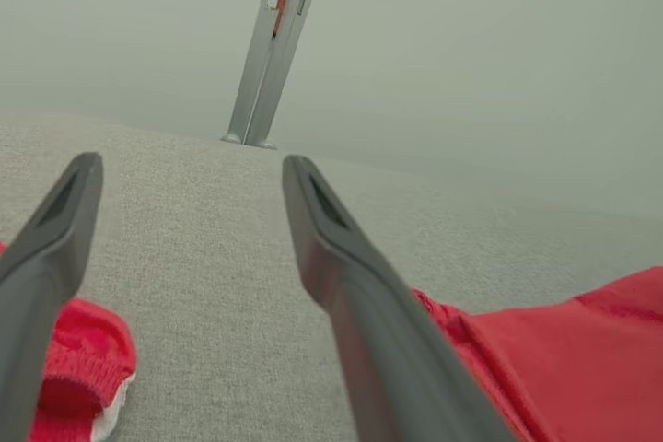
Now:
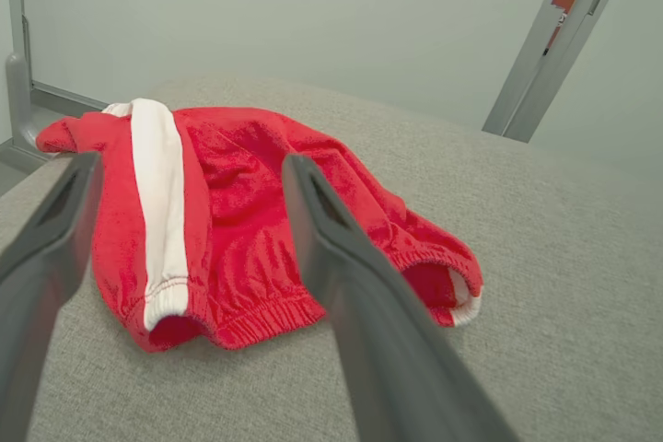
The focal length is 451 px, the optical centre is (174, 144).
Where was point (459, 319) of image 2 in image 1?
[96, 434]
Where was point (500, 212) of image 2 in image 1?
[193, 244]
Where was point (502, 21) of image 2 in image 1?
[227, 23]
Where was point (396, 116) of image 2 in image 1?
[112, 139]
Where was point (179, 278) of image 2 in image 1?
out of view
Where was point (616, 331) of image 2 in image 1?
[290, 372]
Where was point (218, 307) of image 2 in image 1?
out of view
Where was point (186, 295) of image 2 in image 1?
out of view
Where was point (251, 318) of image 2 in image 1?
out of view
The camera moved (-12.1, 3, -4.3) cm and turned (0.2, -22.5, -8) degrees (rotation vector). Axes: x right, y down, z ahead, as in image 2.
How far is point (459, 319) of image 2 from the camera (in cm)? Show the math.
Same point in image 1: (96, 434)
Lens distortion: small
With the camera's turn undone = (96, 434) rotated by (-0.2, 22.5, 8) degrees = (235, 433)
Parallax in x = 235 - 459 = -224 px
Pixels from centre = 235 - 174 = 61 px
Depth = (focal length × move right - pixels from centre × move ahead) / parallax = (451 × (-12.1) - 61 × (-4.3)) / (-224) = (-5457.1 - (-262.3)) / (-224) = -5194.8 / (-224) = 23.2 cm
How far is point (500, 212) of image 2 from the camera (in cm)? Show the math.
Same point in image 1: (193, 244)
Lens distortion: too large to triangulate
Estimated depth ≈ 32.7 cm
